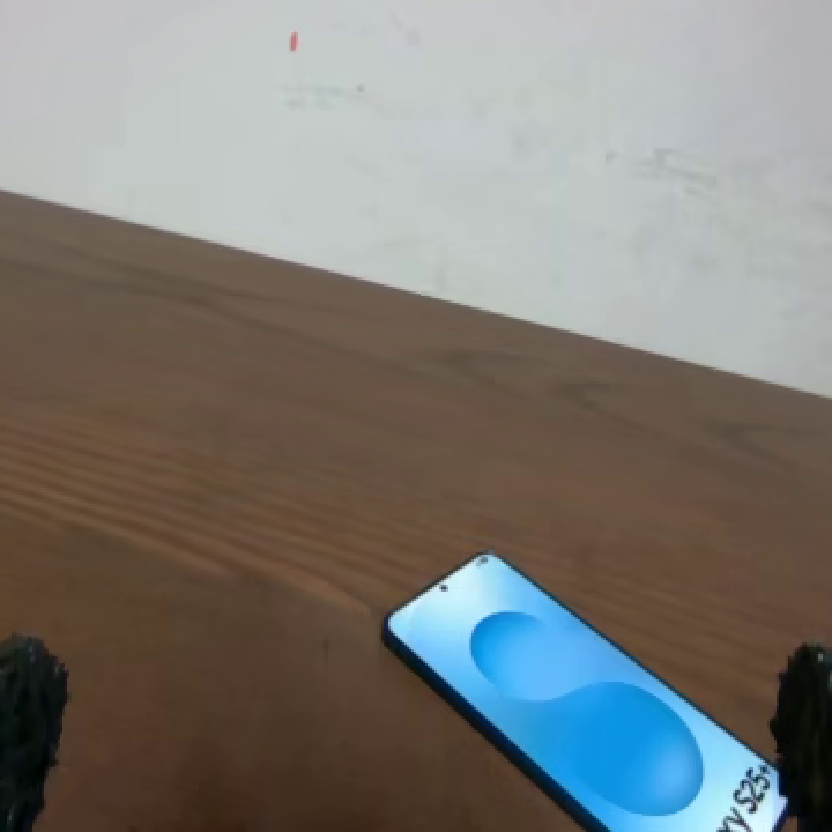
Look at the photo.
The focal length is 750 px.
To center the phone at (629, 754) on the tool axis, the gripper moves 3.0 inches right and 6.5 inches down.
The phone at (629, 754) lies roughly 8.7 inches from the fingertips.
